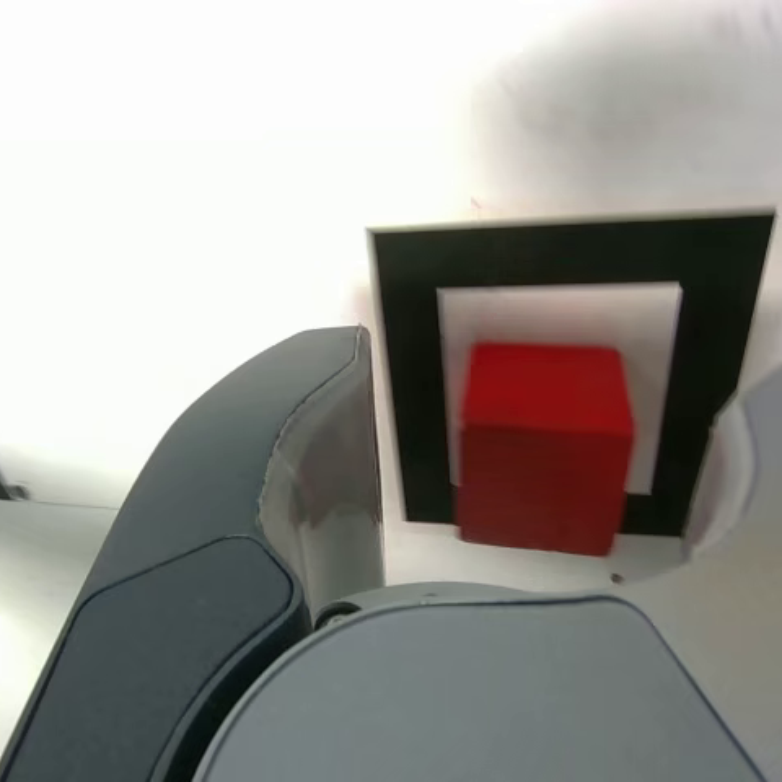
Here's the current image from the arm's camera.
The red cube at (546, 440) sits 0.15 metres from the camera.
The red cube at (546, 440) is approximately 0.04 metres in width.
